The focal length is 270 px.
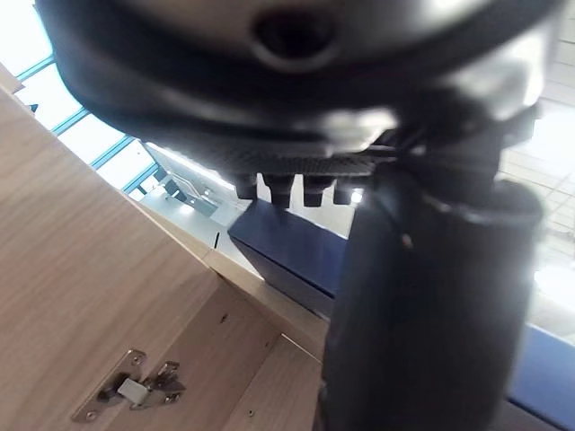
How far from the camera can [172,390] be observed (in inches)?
10.36

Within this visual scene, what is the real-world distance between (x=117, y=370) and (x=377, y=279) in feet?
0.785

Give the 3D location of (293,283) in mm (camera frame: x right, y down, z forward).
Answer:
(-4, 32, 162)

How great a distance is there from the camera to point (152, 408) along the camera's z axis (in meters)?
0.252

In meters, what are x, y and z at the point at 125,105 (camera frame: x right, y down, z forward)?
(-0.034, -0.025, 0.052)

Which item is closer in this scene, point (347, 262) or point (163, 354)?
point (347, 262)

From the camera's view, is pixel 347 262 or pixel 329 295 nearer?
pixel 347 262

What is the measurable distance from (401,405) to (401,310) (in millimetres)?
19

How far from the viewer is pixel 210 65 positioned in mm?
49

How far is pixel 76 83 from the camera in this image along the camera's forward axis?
0.164 ft

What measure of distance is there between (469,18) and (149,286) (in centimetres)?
23.4

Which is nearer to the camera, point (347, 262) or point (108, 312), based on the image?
point (347, 262)

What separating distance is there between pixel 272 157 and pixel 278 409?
1.634 feet

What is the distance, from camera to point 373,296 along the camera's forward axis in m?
0.060

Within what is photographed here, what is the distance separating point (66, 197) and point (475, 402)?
0.657ft

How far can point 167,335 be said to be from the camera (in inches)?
9.37

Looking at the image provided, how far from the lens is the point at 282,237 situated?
16.7 centimetres

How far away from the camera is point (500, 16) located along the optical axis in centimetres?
3.9

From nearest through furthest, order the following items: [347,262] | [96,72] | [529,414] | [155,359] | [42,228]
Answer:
[96,72] < [347,262] < [529,414] < [42,228] < [155,359]

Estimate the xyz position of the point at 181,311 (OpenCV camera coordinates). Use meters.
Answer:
(-0.106, 0.072, 0.243)

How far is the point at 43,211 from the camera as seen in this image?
0.145 meters

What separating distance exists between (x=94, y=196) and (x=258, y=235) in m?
0.101

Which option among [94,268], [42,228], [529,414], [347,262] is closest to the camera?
[347,262]
